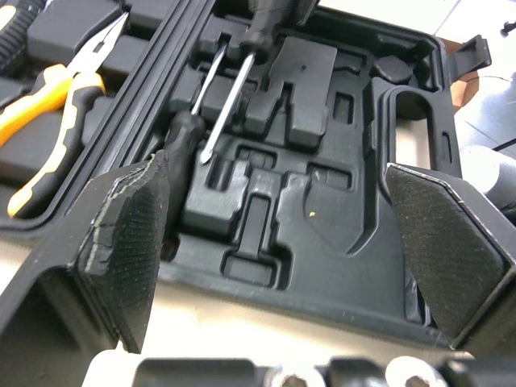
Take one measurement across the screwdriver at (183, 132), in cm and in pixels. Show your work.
Actual size ≈ 1.9 cm
Opposite edges: (170, 128), (200, 138)
Apparent size = √((200 − 170)² + (138 − 128)²) = 32 px
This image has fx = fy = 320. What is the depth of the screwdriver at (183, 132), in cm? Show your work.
Depth = focal length × actual size / apparent size = 320 × 1.9 / 32 = 19.0 cm
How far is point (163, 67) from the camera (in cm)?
21.0
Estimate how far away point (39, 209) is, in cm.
15.3
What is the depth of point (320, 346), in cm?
15.1
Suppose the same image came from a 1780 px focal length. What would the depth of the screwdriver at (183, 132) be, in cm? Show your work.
Depth = focal length × actual size / apparent size = 1780 × 1.9 / 32 = 105.7 cm
